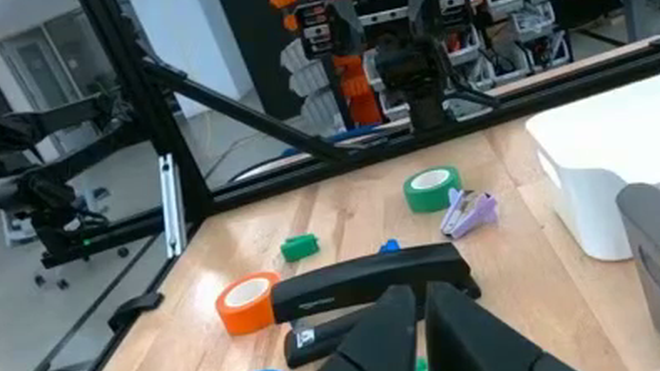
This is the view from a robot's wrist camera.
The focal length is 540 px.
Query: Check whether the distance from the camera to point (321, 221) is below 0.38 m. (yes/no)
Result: no
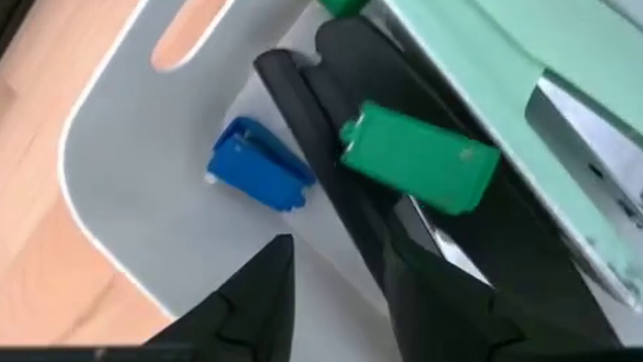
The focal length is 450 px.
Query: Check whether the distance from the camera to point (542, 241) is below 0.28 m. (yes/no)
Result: yes
